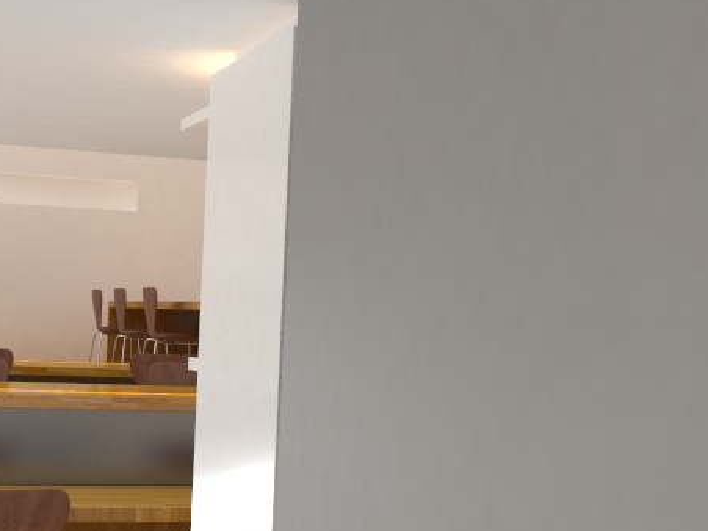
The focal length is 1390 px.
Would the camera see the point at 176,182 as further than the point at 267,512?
Yes

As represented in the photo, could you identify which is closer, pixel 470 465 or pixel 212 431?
pixel 470 465

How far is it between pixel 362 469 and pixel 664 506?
468 millimetres

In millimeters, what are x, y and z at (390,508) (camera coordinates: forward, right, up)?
(1147, 30, -201)

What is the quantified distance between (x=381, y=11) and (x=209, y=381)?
650 mm

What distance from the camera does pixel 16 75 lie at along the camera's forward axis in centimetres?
202

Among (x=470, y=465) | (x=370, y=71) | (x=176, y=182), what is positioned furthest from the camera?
(x=176, y=182)

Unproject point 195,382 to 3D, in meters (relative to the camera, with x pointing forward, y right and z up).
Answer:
(5.83, -0.67, -0.50)

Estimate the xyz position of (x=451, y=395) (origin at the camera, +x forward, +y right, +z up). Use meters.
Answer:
(1.05, 0.07, -0.10)

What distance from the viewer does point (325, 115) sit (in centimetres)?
136

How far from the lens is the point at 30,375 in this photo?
705cm

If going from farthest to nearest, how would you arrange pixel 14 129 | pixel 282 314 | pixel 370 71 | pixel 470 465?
pixel 14 129, pixel 282 314, pixel 370 71, pixel 470 465

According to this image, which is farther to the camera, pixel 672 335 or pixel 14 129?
pixel 14 129

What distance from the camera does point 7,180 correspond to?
11.6 meters

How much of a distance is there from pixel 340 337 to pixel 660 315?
1.72ft

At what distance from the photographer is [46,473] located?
473cm

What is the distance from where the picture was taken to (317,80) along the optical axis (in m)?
1.39

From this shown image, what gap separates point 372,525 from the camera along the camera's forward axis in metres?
1.18

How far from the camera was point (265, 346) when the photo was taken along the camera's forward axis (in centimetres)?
151

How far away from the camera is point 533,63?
37.7 inches

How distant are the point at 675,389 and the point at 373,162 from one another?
51 cm

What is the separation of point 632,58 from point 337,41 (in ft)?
1.76

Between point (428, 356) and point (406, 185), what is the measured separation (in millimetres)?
151
